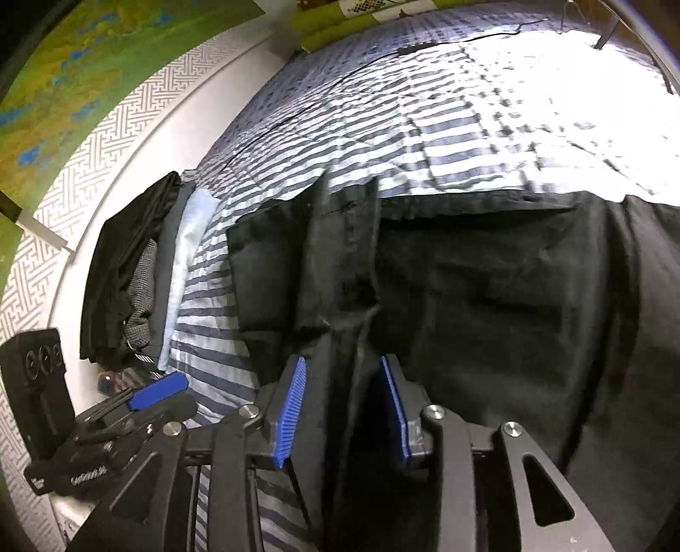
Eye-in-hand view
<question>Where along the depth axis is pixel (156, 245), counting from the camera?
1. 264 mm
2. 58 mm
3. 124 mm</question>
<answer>1</answer>
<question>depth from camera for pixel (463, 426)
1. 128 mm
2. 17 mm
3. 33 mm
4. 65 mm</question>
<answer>4</answer>
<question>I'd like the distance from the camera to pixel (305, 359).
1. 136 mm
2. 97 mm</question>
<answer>1</answer>
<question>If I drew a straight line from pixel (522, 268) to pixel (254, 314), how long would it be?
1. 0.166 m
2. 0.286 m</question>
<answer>1</answer>
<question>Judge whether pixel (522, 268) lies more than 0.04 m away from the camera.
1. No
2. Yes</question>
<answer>2</answer>
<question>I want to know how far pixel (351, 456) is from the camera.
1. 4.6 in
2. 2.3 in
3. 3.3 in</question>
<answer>1</answer>
